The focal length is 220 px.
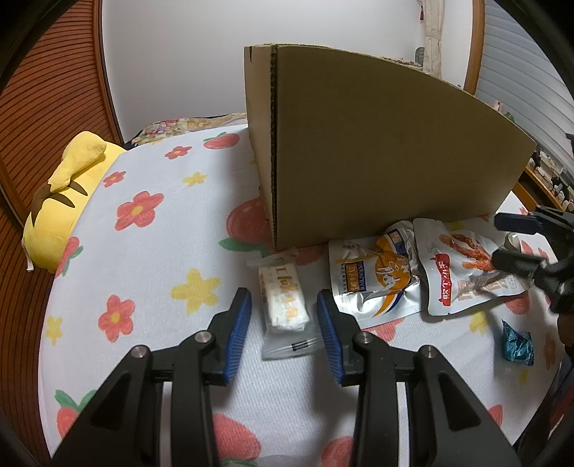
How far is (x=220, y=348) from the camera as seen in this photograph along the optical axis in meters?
0.07

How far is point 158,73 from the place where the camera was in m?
1.22

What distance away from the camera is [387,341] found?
0.362 feet

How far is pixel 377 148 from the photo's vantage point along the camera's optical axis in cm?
9.6

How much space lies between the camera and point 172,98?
1445 mm

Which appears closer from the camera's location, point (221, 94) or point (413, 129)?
point (413, 129)

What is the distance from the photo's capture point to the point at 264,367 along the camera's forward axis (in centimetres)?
10.2

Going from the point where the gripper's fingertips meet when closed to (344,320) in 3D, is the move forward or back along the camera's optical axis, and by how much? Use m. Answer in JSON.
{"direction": "back", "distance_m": 0.043}

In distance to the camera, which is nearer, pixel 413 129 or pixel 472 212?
pixel 413 129

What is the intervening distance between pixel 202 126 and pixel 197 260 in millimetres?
1116

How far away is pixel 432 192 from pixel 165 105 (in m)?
2.10

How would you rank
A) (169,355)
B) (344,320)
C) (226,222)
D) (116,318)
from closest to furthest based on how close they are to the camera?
(169,355) < (344,320) < (116,318) < (226,222)

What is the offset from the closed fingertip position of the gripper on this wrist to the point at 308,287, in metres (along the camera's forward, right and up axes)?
(0.003, 0.014, 0.004)

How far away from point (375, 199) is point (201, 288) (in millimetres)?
122

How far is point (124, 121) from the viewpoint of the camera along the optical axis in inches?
55.94

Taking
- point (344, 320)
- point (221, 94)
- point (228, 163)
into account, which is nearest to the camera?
point (344, 320)

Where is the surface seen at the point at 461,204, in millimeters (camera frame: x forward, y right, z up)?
(153, 160, 31)

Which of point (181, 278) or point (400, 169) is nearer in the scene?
point (400, 169)

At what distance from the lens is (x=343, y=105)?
7.6 centimetres

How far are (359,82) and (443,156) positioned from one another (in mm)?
79

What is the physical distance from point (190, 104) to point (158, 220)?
6.345 ft

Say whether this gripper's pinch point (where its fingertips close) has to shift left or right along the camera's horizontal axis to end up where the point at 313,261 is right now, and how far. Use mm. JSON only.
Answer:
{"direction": "right", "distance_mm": 19}

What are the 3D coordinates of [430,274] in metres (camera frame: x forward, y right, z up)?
(0.123, 0.097, -0.024)

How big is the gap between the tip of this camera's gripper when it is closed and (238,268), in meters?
0.04

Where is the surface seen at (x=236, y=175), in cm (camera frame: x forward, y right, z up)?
(21.0, -4.9, 6.3)

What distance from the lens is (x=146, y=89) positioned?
1.28 meters

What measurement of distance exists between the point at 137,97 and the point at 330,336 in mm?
2200
